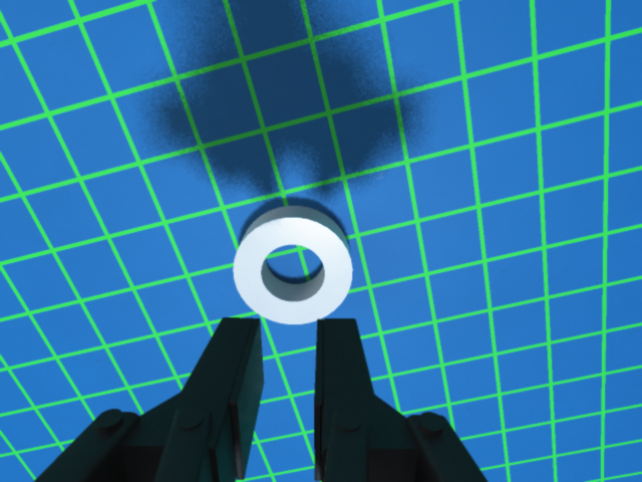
Input: Please tell me the depth of the point at (x=416, y=287) as seen from the camera. [centimetres] Number only.
Output: 22.8
Input: I want to know how far the point at (x=281, y=256) is from the camera. [centimetres] Number only.
Output: 22.0
Input: distance camera the point at (x=345, y=254)
[centimetres] Number only.
Output: 19.9
Input: How far apart are the point at (x=416, y=287) and the point at (x=281, y=256) in real space, point to point? [centimetres] Number only.
Output: 7.7
Input: how far between the point at (x=357, y=144) and the point at (x=620, y=79)
[centimetres] Number only.
Output: 12.4
Input: what is distance between the point at (x=329, y=228) and the point at (x=345, y=254)
[centimetres] Number only.
Output: 1.5
